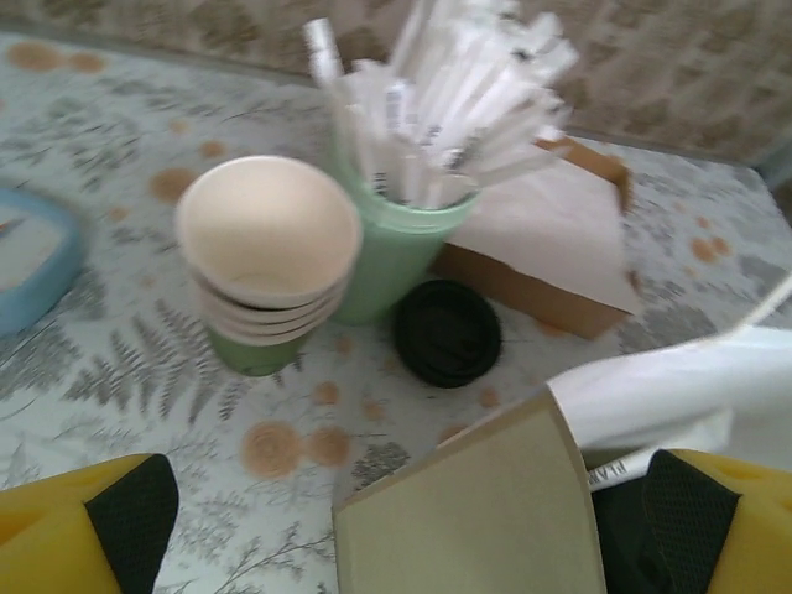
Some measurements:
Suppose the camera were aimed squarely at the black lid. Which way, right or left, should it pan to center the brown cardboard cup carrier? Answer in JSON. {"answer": "right"}
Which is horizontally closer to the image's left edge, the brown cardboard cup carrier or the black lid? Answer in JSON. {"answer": "the black lid"}
